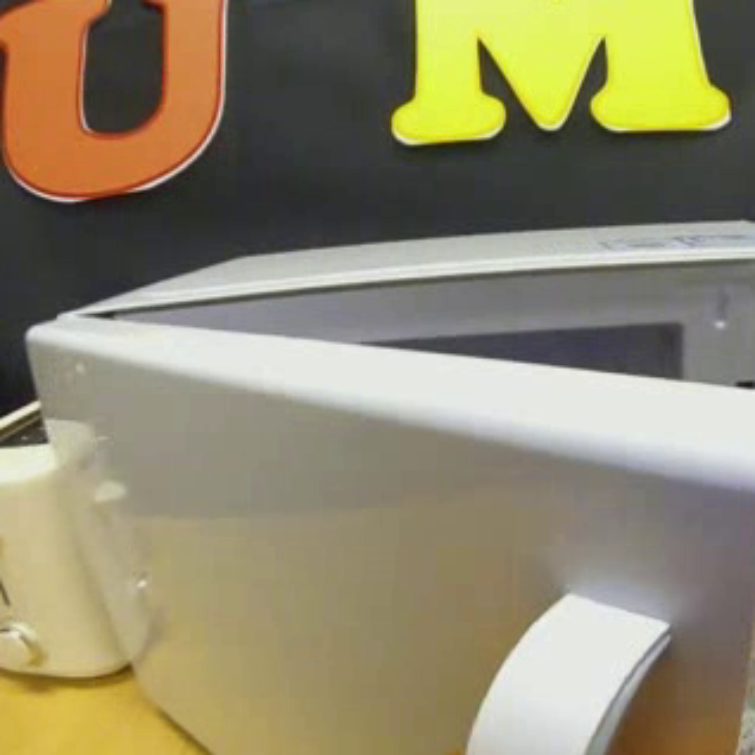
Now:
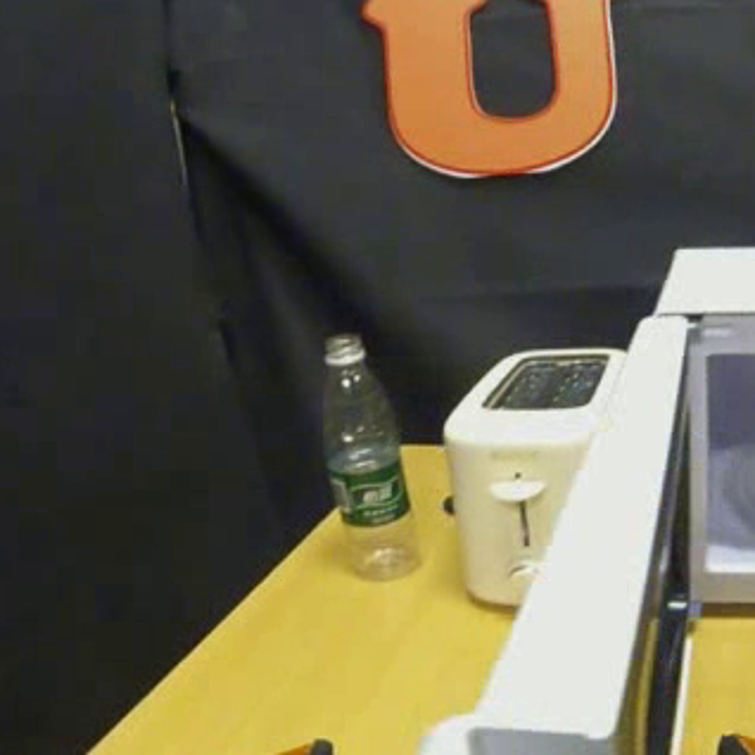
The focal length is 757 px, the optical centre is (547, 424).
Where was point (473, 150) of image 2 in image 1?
[76, 171]
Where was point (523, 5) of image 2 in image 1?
[142, 12]
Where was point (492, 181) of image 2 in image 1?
[97, 203]
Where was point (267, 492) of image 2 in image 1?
out of view
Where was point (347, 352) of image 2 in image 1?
out of view
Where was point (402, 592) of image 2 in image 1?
out of view
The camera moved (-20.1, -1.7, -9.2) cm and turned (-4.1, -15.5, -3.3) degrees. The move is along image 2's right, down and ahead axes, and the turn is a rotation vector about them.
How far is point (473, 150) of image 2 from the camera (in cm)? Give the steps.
Same point in image 1: (76, 171)
Lens distortion: too large to triangulate
Estimated depth ≈ 81.3 cm
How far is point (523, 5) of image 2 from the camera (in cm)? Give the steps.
Same point in image 1: (142, 12)
Lens distortion: too large to triangulate
Estimated depth ≈ 75.2 cm
